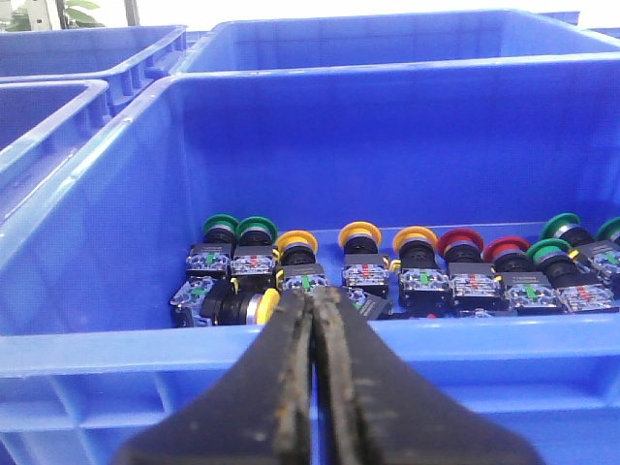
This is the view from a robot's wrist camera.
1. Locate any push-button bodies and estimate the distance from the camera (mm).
column 455, row 283, 357 millimeters
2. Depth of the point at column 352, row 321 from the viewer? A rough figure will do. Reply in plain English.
Around 101 millimeters.
